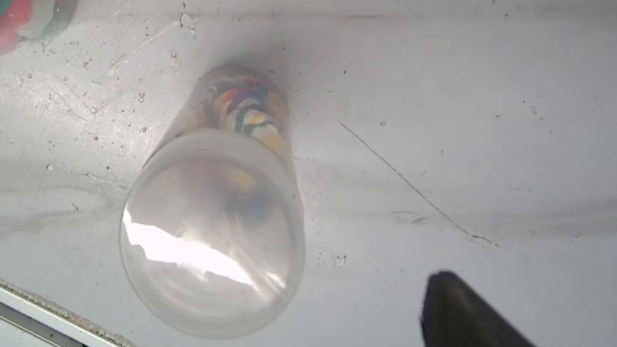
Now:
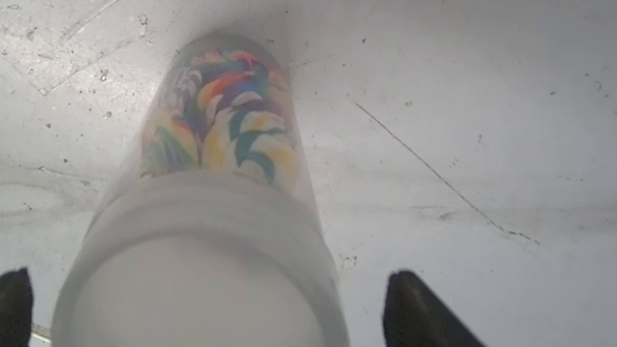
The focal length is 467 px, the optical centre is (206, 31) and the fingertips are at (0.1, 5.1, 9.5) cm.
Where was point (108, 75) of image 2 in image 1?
[145, 97]
